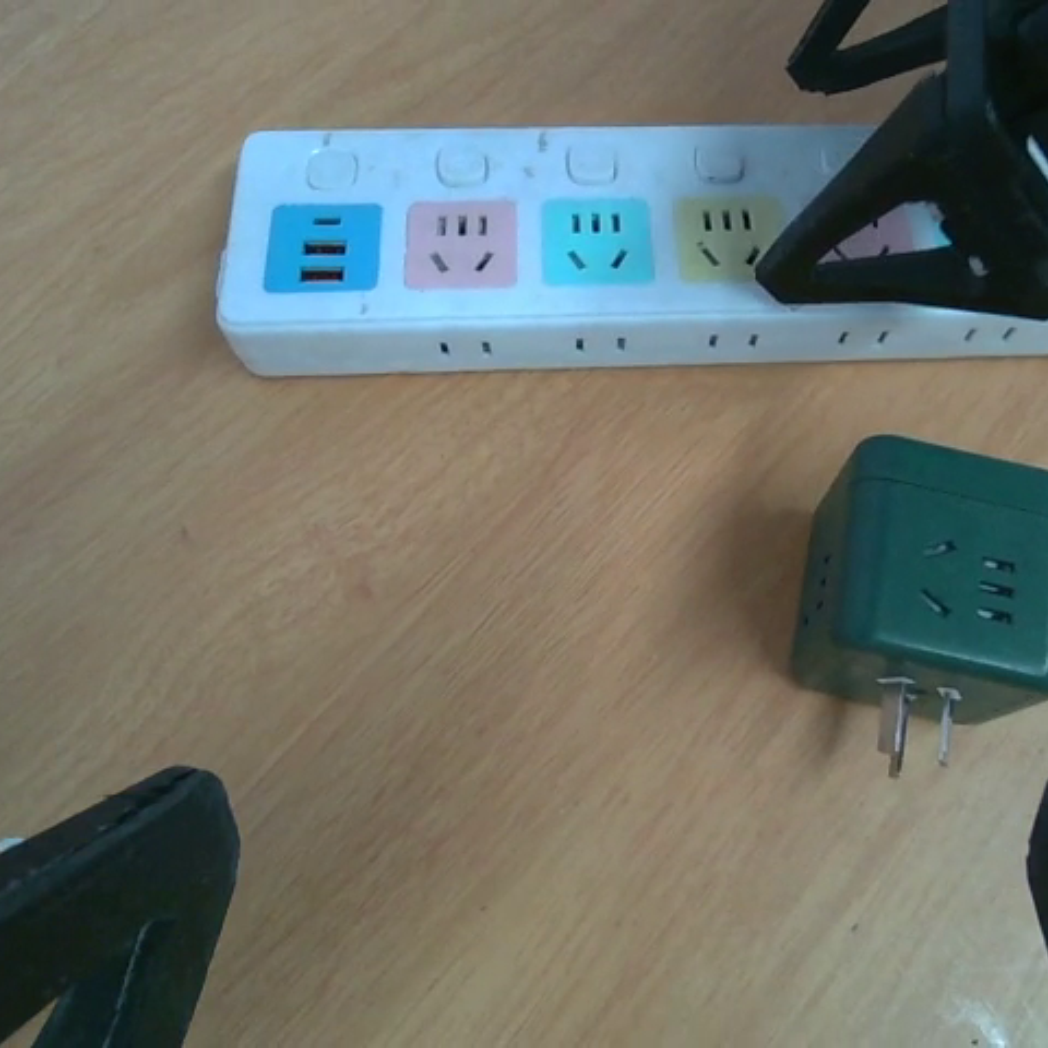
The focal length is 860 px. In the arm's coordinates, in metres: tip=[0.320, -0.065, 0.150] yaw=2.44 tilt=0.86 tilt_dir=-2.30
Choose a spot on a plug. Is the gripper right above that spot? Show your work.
Plug: pixel (935, 577)
Spot straight below the gripper: (612, 860)
Offset right in the image ~ 0.073 m
Offset up in the image ~ 0.062 m
Image right, in the arm's axes = (cos(yaw), sin(yaw)) = (cos(2.44), sin(2.44)) = (-0.764, 0.645)
Image up, in the arm's axes = (-sin(yaw), cos(yaw)) = (-0.645, -0.764)
Move = offset right * image right + offset up * image up = 0.073 * (-0.764, 0.645) + 0.062 * (-0.645, -0.764) = (-0.096, 0.000) m
Target = tip + move = (0.320, -0.065) + (-0.096, 0.000) = (0.224, -0.065) m
Length of the move = sqrt((-0.096)**2 + 0.000**2) = 0.096 m
Lined up (within 0.02 m)? 0.096 >= 0.02, so no
